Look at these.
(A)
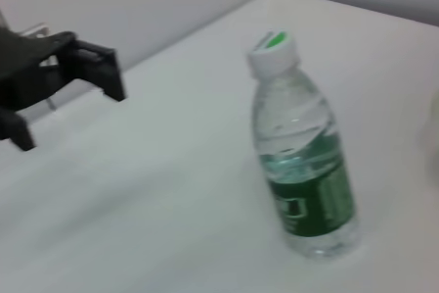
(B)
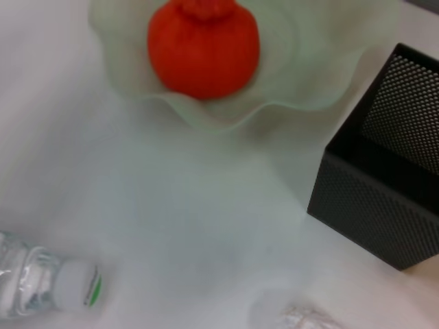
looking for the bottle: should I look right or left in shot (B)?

Left

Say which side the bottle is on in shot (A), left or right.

Right

